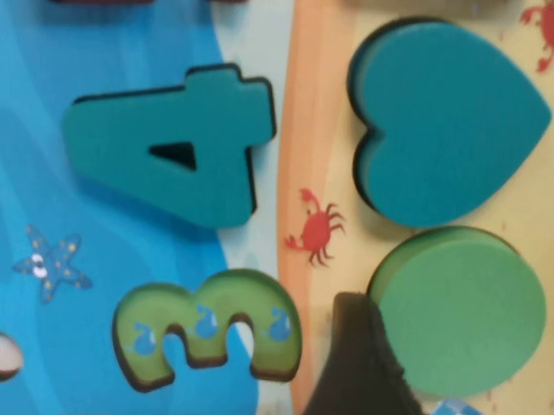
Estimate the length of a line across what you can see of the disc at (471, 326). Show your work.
Physical size ≈ 3.4 cm
Endpoints: (428, 230), (498, 385)
Apparent size = sqrt((498 - 428)^2 + (385 - 230)^2) = 170 px
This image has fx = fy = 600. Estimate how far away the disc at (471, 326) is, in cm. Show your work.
Depth = focal length * physical size / apparent size = 600 * 3.4 / 170 = 12.0 cm
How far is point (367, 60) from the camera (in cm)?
10.5
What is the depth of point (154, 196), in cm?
10.9
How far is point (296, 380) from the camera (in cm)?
12.9
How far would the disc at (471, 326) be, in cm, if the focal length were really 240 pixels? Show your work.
Depth = focal length * physical size / apparent size = 240 * 3.4 / 170 = 4.8 cm
